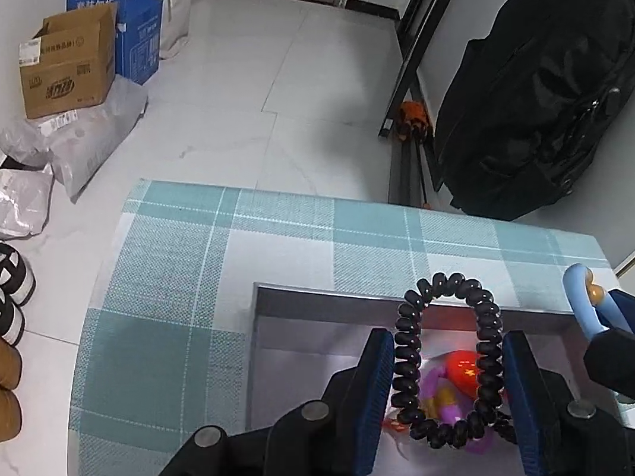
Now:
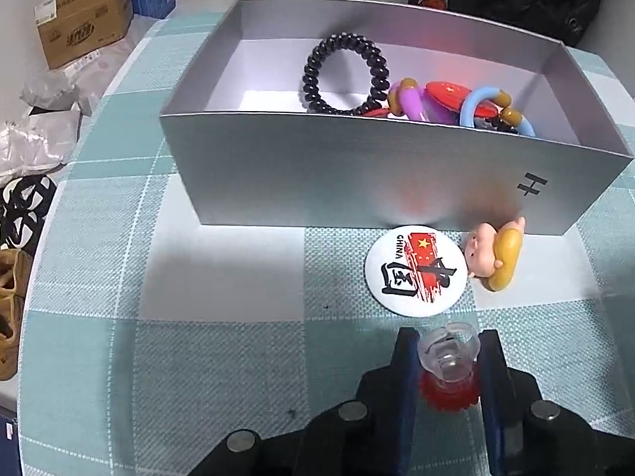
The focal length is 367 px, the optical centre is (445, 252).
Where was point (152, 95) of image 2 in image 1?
[151, 329]
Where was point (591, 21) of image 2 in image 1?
[582, 175]
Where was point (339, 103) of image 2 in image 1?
hidden
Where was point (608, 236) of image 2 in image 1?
hidden
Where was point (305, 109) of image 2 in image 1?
hidden
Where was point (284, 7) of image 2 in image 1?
[311, 298]
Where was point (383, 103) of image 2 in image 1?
hidden
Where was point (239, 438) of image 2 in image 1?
on the gripper
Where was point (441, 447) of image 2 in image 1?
out of view
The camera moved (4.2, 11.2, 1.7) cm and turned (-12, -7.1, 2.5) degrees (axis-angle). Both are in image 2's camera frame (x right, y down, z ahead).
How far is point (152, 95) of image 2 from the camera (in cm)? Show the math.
In image 1: (151, 329)
Lens distortion: too large to triangulate
Depth: about 15.7 cm
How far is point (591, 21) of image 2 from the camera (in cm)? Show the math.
In image 1: (582, 175)
Lens distortion: too large to triangulate
Depth: about 43.0 cm
